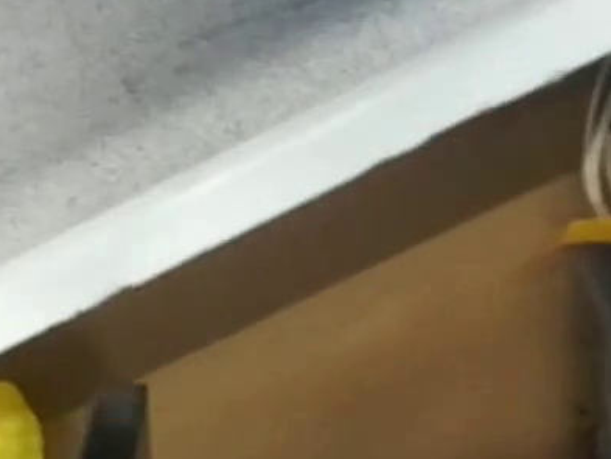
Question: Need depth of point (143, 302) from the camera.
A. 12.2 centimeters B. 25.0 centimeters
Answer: B

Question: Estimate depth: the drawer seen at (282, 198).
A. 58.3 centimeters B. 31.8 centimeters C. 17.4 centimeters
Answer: C

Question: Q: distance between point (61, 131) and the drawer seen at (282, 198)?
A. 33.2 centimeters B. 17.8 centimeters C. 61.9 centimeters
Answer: C

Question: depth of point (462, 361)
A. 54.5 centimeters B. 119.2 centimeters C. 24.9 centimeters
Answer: C

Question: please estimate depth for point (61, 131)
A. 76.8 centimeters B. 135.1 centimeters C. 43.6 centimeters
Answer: A

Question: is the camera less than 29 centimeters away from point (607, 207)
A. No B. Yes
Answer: B

